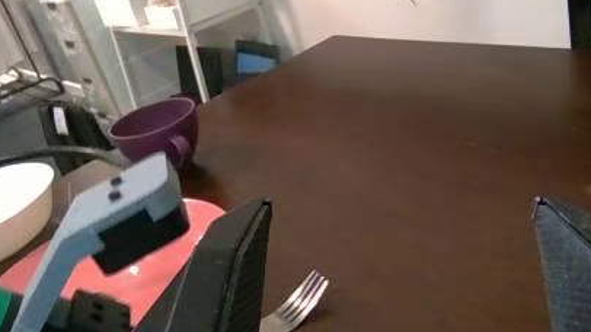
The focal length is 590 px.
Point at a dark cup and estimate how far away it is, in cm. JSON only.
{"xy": [153, 136], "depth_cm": 58.1}
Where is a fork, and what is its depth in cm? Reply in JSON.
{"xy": [275, 325], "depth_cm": 38.0}
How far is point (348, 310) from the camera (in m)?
0.382
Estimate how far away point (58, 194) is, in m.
0.639
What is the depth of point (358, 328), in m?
0.367
